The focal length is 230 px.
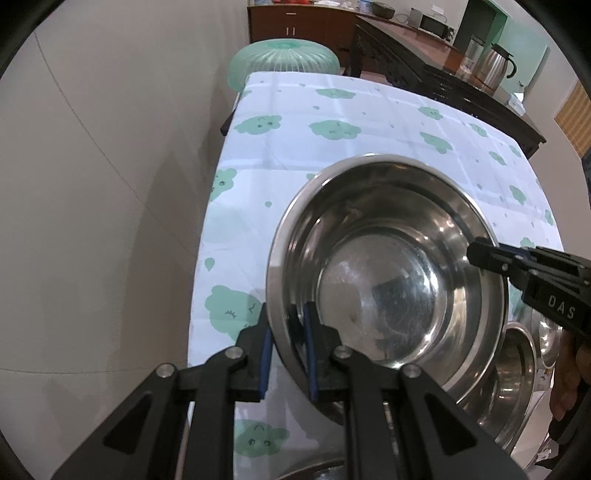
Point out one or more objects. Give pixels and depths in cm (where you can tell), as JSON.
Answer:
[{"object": "large steel bowl", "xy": [388, 266], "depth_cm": 16.7}, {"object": "kettle", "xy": [495, 67]}, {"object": "dark sideboard", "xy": [425, 63]}, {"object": "green stool", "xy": [284, 63], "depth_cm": 73.5}]

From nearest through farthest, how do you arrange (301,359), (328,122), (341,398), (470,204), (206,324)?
(341,398)
(301,359)
(470,204)
(206,324)
(328,122)

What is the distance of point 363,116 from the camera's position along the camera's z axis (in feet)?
1.101

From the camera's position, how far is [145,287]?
1.712ft

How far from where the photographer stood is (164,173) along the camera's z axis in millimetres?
606

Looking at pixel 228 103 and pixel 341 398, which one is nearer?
pixel 341 398

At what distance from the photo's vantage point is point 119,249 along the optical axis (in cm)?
40.7

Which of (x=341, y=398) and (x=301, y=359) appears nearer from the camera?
(x=341, y=398)

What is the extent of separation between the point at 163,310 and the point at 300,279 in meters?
0.648

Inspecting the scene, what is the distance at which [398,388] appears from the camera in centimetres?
6.3

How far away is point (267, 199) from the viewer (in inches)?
9.65

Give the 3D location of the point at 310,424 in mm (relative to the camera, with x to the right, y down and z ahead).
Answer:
(19, 157, 161)

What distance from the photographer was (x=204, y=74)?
2.442ft

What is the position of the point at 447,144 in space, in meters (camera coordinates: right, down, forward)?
(0.321, -0.218, 0.338)

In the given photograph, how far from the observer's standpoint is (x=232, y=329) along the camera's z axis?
19.0cm

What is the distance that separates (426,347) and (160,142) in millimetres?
760

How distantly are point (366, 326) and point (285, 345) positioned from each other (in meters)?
0.082

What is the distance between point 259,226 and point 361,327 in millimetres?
140
